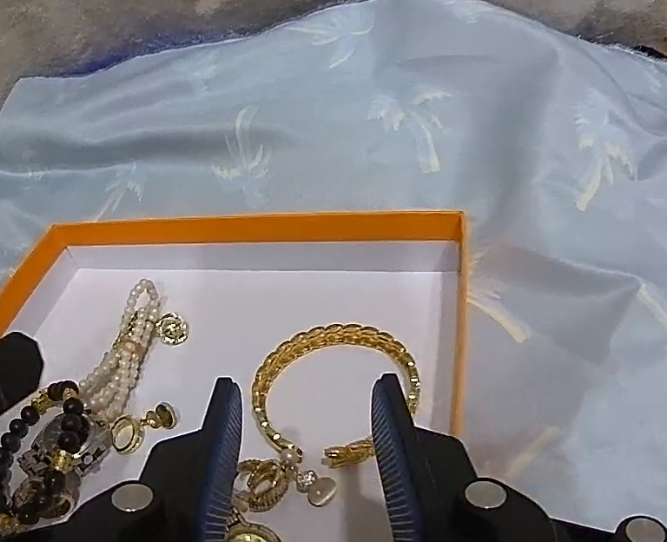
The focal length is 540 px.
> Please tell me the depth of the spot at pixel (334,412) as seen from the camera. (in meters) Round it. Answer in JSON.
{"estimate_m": 0.18}
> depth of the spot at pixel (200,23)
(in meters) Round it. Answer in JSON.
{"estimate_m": 0.32}
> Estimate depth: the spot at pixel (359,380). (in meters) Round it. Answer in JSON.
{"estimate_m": 0.19}
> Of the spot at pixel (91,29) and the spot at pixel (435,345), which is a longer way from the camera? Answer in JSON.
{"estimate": "spot at pixel (91,29)"}
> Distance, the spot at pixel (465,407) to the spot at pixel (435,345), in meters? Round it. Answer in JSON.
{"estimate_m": 0.03}
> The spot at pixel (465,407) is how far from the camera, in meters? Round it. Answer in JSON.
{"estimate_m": 0.17}
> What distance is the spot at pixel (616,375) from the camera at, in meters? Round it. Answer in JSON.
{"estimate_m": 0.16}
